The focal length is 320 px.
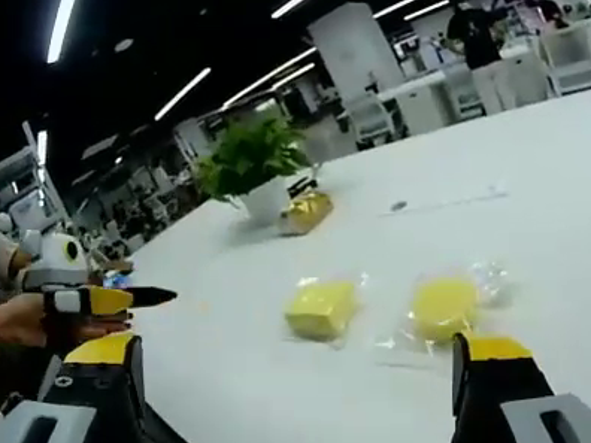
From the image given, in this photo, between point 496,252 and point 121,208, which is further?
point 121,208

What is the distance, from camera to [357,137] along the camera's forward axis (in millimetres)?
3612

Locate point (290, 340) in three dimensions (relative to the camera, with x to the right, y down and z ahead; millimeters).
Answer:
(-8, 176, 441)

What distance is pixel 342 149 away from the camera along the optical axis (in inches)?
198.03

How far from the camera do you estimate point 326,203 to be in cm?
83.8

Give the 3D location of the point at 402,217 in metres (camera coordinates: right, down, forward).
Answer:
(0.219, -0.008, 0.623)

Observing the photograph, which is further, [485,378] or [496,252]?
[496,252]

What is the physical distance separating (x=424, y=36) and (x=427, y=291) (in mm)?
6074

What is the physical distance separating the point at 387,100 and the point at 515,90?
1.422 meters

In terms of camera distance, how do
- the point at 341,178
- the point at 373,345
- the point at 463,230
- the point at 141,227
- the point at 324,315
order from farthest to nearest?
the point at 141,227
the point at 341,178
the point at 463,230
the point at 324,315
the point at 373,345

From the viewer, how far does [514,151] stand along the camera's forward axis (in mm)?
600

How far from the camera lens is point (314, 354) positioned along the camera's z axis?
392mm

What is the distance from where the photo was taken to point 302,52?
5.177m

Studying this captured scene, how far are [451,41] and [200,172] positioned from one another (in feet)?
8.602

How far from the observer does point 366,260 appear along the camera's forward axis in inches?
21.55

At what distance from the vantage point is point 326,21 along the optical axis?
4974mm

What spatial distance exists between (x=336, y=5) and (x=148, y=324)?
6008mm

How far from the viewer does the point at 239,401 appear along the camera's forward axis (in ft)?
1.191

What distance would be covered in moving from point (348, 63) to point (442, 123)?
3.010 metres

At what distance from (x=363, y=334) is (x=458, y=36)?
284.2 cm

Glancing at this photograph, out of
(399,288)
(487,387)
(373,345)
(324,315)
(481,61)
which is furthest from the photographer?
(481,61)

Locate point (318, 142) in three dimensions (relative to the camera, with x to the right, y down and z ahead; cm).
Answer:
(38.2, -130.3, 508.3)

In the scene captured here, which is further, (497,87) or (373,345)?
(497,87)
